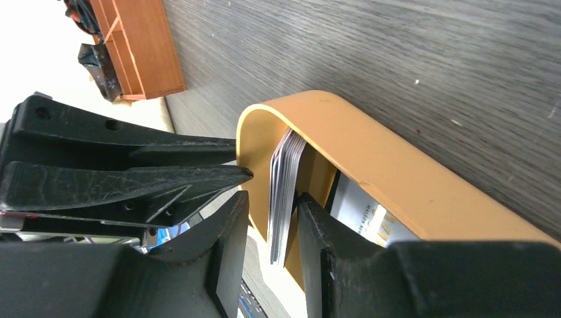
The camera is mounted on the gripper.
Query: Which is farther out, the spot at pixel (318, 231) or the spot at pixel (393, 111)?
Result: the spot at pixel (393, 111)
Query: what depth is the spot at pixel (309, 230) at
In mm, please.
Result: 96mm
Query: How far is the spot at pixel (65, 190) from the spot at pixel (30, 217) in mm?
Result: 30mm
